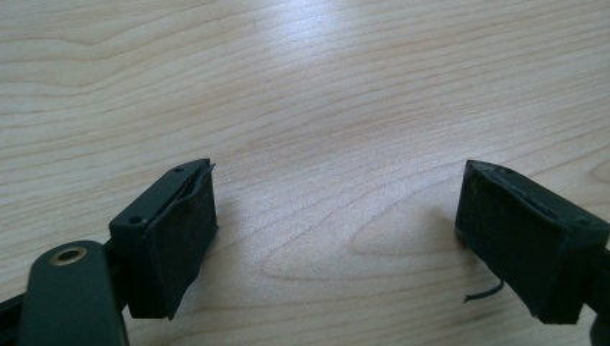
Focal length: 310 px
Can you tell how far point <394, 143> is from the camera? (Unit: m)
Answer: 0.120 m
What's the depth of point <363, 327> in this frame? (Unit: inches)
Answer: 3.6 in
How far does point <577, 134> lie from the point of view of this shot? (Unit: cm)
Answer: 12.2 cm
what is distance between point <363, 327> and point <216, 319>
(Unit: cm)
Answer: 4.4 cm
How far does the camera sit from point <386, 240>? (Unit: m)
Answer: 0.103 m
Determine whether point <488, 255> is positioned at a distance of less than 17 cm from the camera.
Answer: yes
